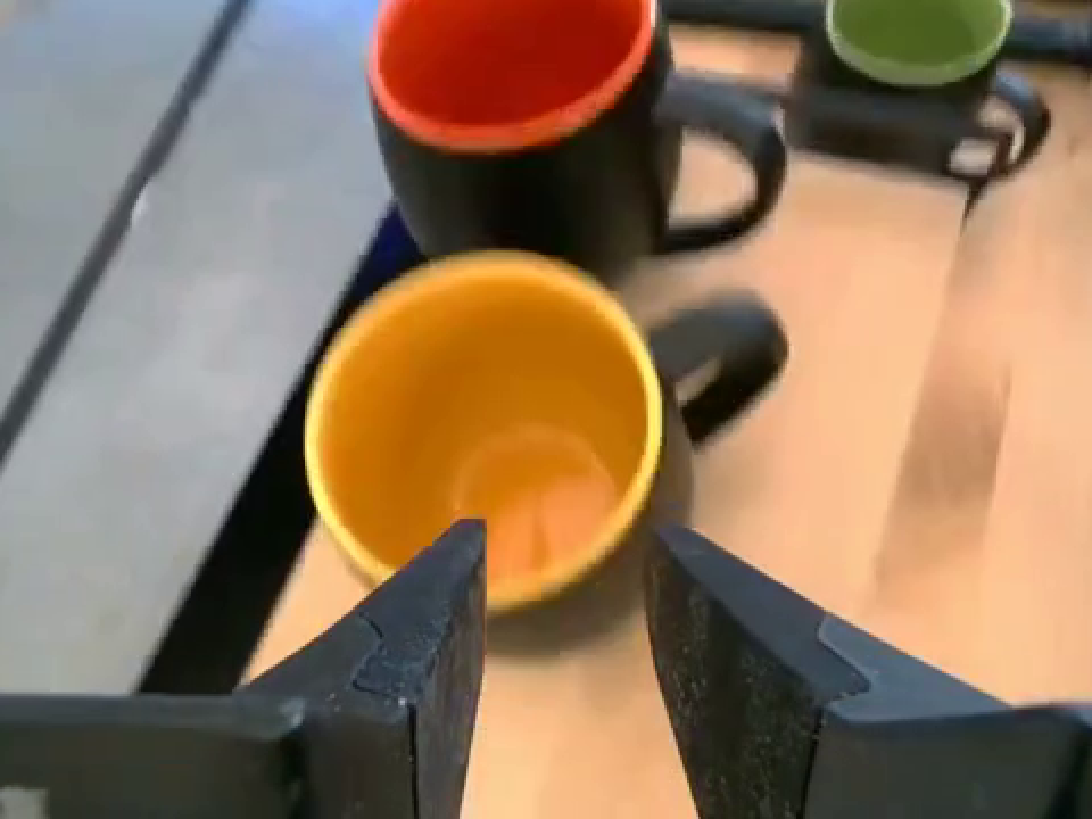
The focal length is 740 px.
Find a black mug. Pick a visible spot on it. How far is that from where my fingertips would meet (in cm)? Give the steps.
Where the fingertips would meet: at (561, 545), depth ≈ 11.0 cm
Black mug: at (899, 53), depth ≈ 37.4 cm
Ahead = object depth − fingertip depth = 37.4 − 11.0 = 26.4 cm
Right of the fingertips ≈ 19.9 cm
Down from the fingertips ≈ -20.6 cm
Distance = √(ahead² + right² + down²) = √(26.4² + 19.9² + (-20.6)²) = 39.0 cm
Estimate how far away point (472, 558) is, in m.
0.090
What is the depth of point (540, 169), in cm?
20.9
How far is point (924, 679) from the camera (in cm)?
6.1
